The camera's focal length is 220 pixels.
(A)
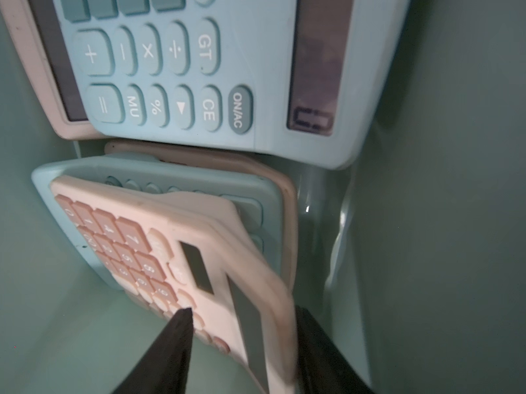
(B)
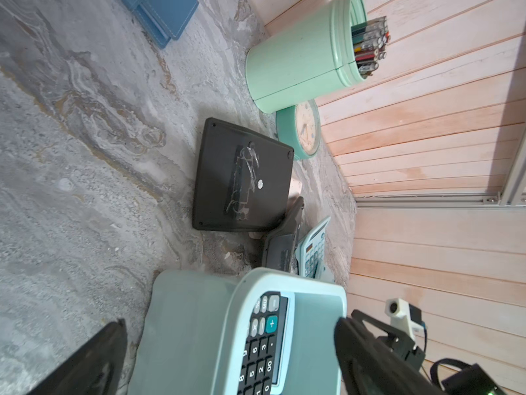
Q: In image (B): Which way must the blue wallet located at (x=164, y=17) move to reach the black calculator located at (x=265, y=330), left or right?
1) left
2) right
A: 2
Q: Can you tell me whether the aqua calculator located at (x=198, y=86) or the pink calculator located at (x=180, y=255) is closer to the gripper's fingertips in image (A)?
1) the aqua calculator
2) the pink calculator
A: 2
